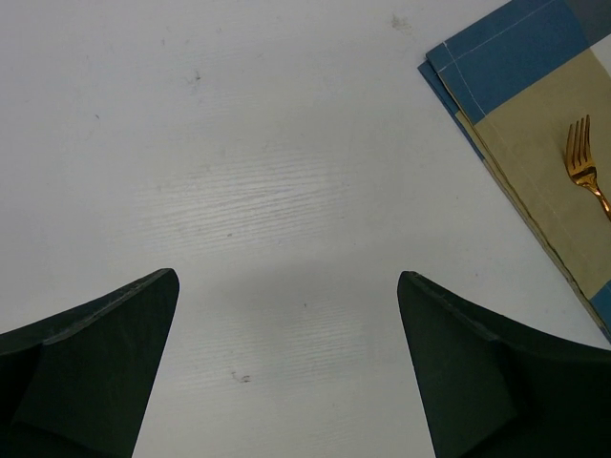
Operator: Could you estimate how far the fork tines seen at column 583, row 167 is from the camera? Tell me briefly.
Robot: It's roughly 34.4 cm from the lens.
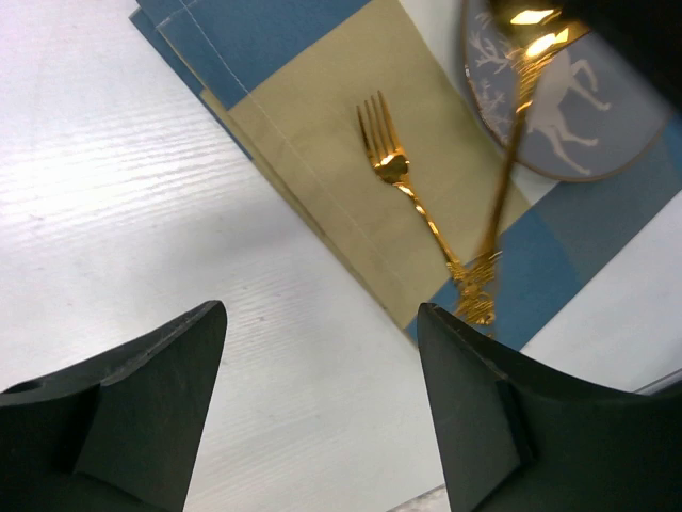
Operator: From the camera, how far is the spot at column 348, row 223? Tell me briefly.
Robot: It's roughly 29.2 cm from the lens.
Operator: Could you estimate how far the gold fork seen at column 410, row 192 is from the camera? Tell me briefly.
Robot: 30.2 cm from the camera.
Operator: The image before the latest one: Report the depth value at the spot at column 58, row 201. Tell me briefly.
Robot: The spot at column 58, row 201 sits about 32.4 cm away.
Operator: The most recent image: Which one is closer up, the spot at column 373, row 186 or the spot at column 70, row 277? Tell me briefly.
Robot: The spot at column 70, row 277 is nearer.
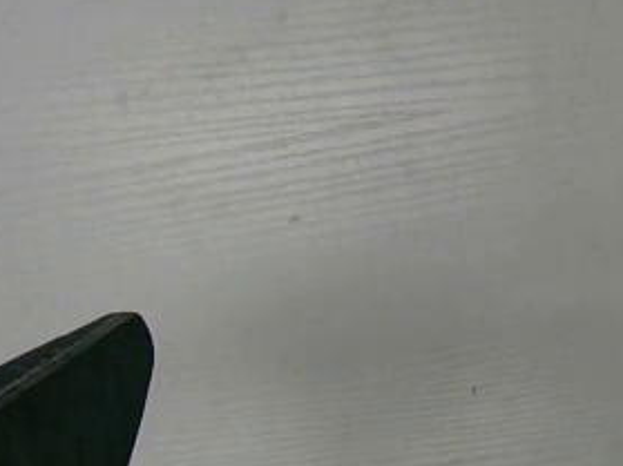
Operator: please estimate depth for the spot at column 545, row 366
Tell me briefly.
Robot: Close to 31.9 cm.
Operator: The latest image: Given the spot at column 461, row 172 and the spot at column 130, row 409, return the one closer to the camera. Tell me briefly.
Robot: The spot at column 130, row 409 is closer to the camera.
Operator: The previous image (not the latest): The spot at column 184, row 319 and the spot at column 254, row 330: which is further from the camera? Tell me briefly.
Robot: The spot at column 254, row 330, I'd say.
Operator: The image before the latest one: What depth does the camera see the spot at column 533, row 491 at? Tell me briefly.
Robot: Estimated at 7.1 cm.
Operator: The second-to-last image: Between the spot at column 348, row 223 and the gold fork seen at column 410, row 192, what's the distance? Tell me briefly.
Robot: I get 5.2 cm.
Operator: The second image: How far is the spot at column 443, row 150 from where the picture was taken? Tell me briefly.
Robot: Roughly 30.6 cm.
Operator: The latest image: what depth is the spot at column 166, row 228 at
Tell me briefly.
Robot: 32.7 cm from the camera.
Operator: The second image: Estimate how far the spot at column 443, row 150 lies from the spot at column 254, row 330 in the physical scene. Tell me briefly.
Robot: Roughly 18.8 cm.
